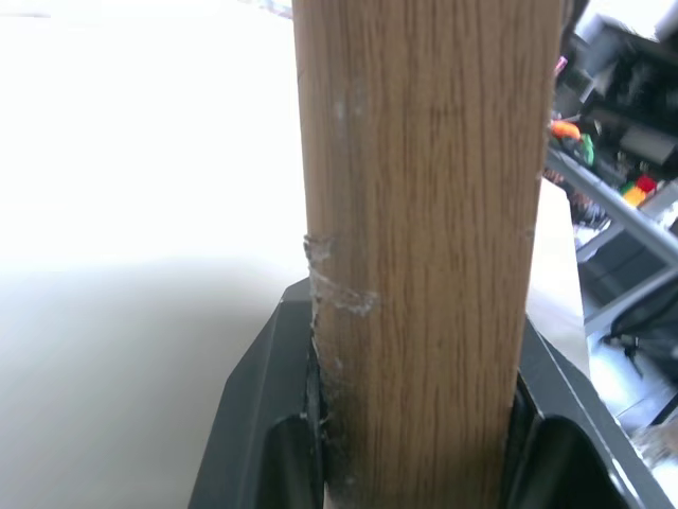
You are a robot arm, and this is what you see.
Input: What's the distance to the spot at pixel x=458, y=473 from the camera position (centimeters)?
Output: 6.3cm
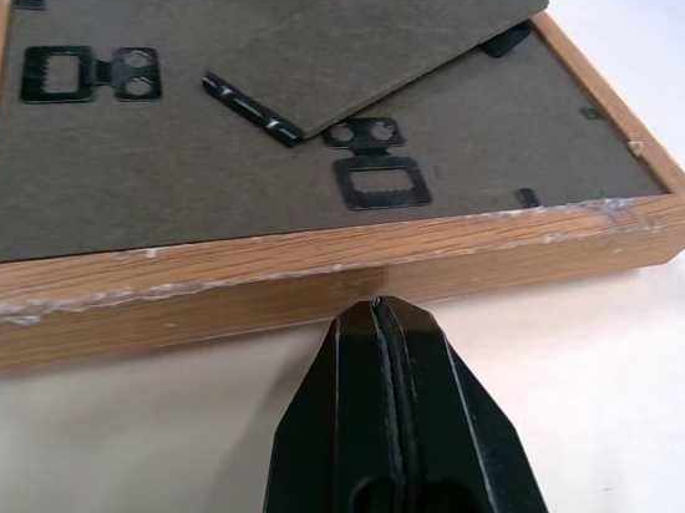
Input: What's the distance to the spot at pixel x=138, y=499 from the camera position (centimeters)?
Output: 8.8cm
